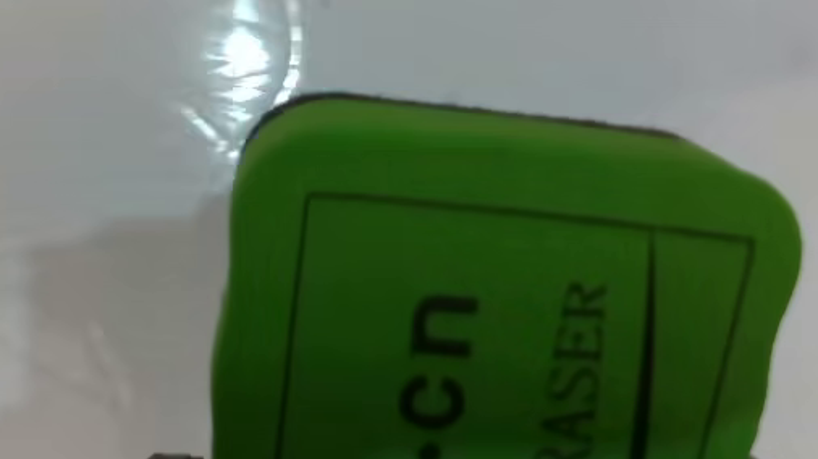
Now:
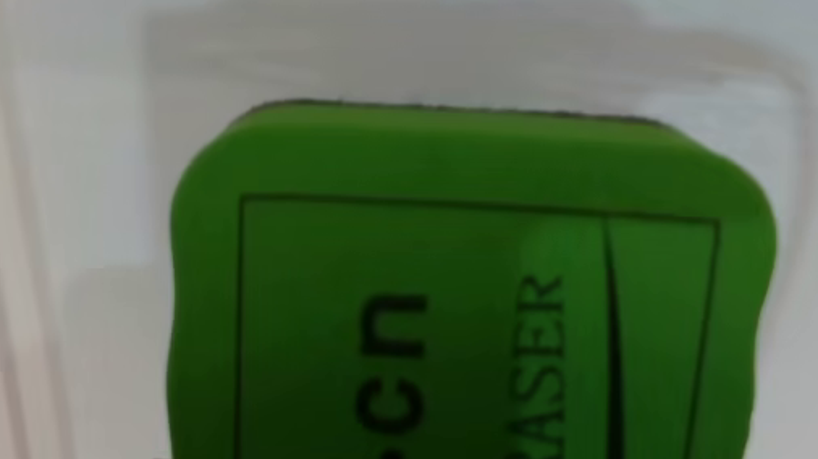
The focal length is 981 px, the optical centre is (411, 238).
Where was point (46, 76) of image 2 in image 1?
out of view
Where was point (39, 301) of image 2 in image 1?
out of view
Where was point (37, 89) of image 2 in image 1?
out of view
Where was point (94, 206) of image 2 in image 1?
out of view
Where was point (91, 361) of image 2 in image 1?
out of view
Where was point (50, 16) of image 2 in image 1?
out of view
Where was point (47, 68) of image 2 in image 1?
out of view
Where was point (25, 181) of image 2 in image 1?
out of view
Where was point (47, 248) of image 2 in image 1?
out of view
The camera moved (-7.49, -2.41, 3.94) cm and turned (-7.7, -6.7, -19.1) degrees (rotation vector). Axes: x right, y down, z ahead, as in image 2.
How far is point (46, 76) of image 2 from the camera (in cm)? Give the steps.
In image 1: out of view, so can't triangulate
Depth by eye ≈ 21.2 cm
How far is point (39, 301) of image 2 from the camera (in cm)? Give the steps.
In image 1: out of view, so can't triangulate
Depth by eye ≈ 22.6 cm
